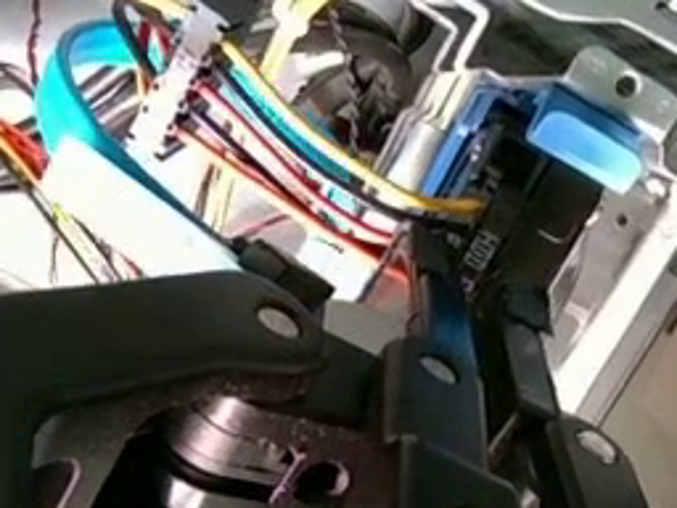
Depth of the surface at (453, 342) minus depth of the surface at (257, 424) in m? Number only. 0.021
Tell me if the surface at (427, 62) is nearer to the camera than 0.1 meters. Yes or no? No.
Please tell me the depth of the surface at (466, 318) as seen from the camera. [m] Number only. 0.136
Find the distance between the surface at (427, 62) and the surface at (70, 318). [m] Number only. 0.183
Which one is closer to the lens, the surface at (101, 165) or the surface at (51, 313), in this image? surface at (51, 313)
Work out how far the surface at (70, 318) is from the camera's viewpoint. [m] Number only. 0.094
